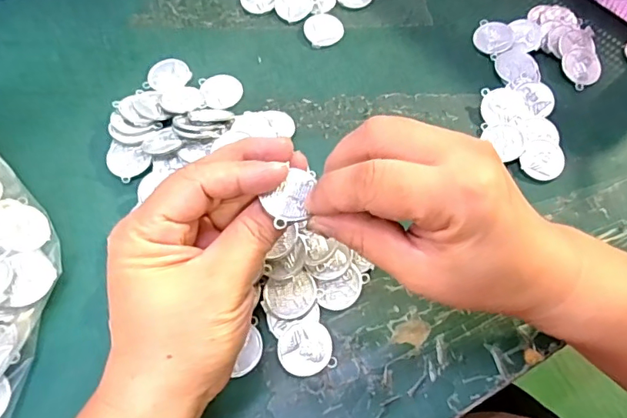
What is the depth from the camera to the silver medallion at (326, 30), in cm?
38.9
